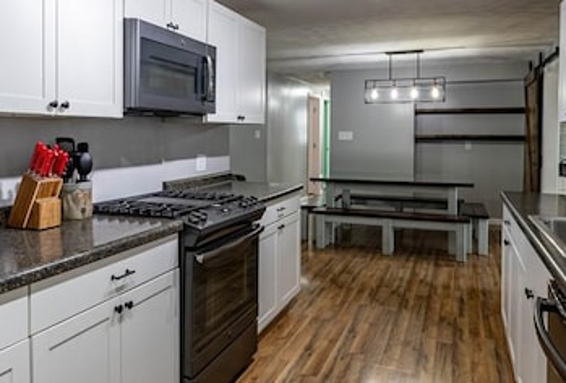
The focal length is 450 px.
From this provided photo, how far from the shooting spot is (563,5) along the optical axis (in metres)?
2.76

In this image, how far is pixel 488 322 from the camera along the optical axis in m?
3.39

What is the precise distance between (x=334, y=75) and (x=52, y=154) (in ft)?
19.9

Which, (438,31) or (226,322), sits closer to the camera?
(226,322)

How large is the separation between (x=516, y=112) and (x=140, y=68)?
620cm

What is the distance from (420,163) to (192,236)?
5954mm

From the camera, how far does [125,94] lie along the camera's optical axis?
7.10ft

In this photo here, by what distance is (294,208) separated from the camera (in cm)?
350

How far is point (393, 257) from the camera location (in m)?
5.15

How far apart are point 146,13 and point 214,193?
45.1 inches

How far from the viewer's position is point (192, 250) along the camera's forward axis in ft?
6.67

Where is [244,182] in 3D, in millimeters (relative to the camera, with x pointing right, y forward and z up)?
(-335, 3844, 90)

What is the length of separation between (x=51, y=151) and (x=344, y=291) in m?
2.78

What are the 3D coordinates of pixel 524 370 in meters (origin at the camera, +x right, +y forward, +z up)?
(1.07, 2.15, -0.79)

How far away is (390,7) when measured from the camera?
12.0 ft

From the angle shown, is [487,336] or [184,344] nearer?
[184,344]

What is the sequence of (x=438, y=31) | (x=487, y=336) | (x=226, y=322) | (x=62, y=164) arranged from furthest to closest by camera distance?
1. (x=438, y=31)
2. (x=487, y=336)
3. (x=226, y=322)
4. (x=62, y=164)

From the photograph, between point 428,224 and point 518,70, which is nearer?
point 428,224

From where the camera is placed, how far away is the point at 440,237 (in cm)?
605

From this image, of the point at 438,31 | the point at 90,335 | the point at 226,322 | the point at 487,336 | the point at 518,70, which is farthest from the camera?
the point at 518,70

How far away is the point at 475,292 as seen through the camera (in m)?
4.00

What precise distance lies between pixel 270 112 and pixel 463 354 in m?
4.94

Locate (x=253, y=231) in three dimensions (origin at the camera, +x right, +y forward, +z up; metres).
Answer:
(-0.16, 2.50, -0.21)
